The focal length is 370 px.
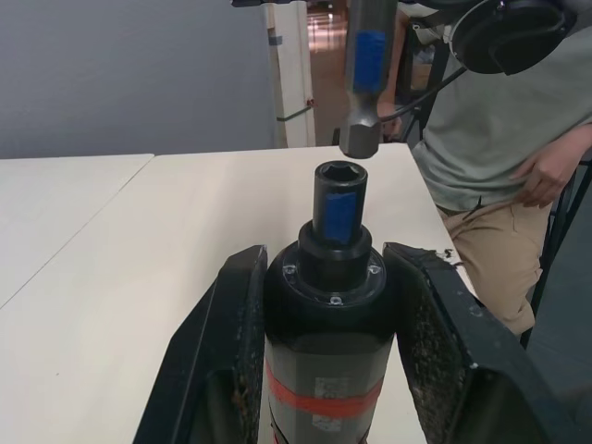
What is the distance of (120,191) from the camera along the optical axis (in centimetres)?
46.3

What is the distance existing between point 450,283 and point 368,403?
45mm

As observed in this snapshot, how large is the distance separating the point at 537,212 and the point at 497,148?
6.77 inches

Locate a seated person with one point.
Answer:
(499, 121)

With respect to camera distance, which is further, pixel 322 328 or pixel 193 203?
pixel 193 203

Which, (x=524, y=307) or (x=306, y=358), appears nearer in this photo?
(x=306, y=358)

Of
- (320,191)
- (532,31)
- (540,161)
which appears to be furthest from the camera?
(540,161)

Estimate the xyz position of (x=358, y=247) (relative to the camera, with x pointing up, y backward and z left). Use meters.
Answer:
(-0.005, -0.077, -0.013)

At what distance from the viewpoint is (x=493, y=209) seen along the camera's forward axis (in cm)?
82.1

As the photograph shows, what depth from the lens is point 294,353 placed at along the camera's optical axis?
0.083m

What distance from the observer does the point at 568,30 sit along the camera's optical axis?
0.686 ft

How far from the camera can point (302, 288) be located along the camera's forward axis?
0.265 feet

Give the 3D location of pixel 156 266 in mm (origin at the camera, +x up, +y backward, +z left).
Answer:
(-40, -333, 128)

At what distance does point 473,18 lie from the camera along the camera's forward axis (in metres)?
0.222

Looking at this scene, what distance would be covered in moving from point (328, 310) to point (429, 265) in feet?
0.076

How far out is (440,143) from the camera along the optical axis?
85.0 cm

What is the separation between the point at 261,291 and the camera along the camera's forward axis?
82 mm

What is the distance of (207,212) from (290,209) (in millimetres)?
93
